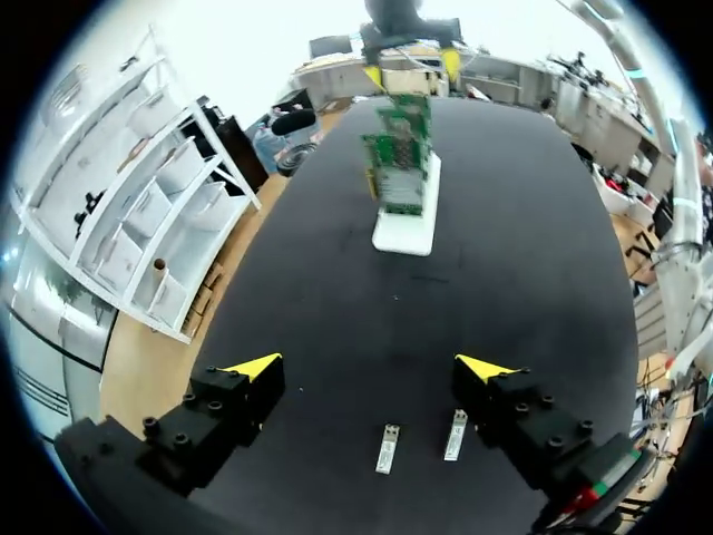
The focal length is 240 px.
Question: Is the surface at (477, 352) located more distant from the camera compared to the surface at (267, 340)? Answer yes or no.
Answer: No.

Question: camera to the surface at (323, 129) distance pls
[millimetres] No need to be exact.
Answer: Its depth is about 2218 mm.

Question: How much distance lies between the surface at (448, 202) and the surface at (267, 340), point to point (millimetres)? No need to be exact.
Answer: Looks like 338 mm.

